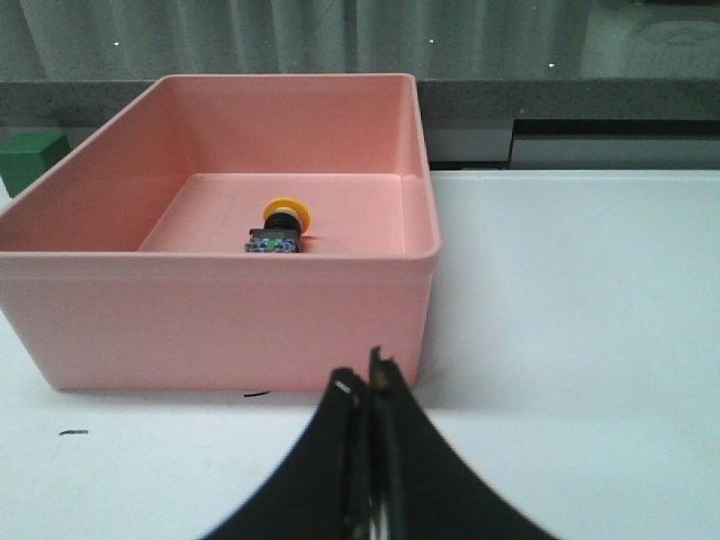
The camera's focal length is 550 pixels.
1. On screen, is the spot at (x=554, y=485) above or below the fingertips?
below
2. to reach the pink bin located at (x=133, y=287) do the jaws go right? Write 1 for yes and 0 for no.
0
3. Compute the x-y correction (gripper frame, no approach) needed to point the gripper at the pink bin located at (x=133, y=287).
4.5 inches to the left; 1.6 inches down
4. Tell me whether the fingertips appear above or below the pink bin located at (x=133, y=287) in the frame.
below
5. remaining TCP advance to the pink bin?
6.1 inches
